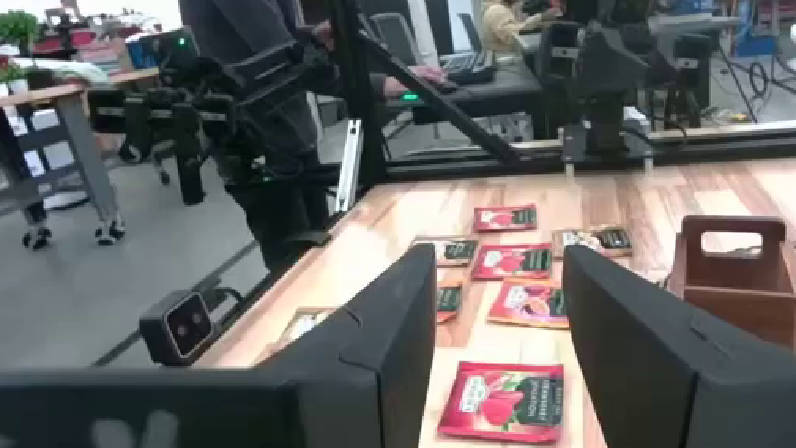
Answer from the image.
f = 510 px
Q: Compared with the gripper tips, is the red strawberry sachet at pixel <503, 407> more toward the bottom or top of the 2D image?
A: bottom
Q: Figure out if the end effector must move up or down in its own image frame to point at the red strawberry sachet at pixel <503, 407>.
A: down
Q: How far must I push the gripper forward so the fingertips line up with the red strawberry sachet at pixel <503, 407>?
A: 0.158 metres
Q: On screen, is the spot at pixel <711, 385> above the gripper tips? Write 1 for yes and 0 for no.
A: 0
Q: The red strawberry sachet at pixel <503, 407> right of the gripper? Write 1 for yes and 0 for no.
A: 1
